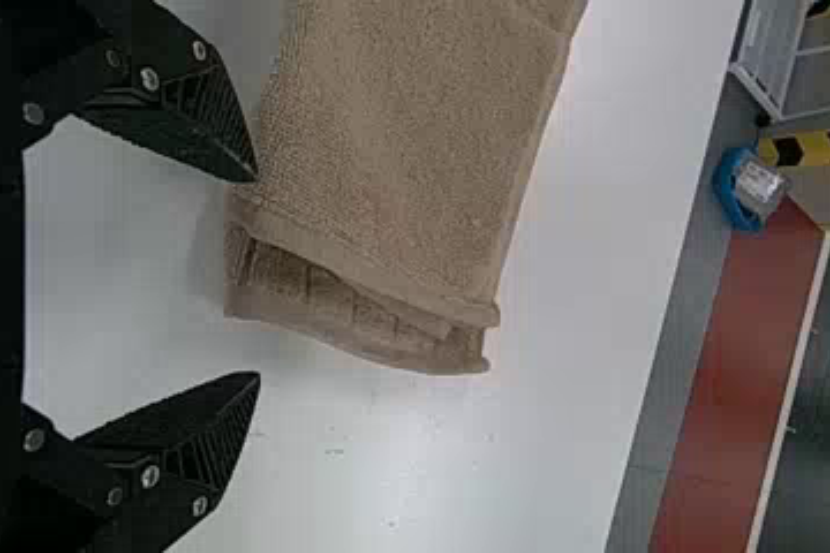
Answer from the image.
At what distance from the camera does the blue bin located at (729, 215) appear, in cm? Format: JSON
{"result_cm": 196.7}

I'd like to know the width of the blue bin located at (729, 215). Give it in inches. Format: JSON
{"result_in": 11.3}

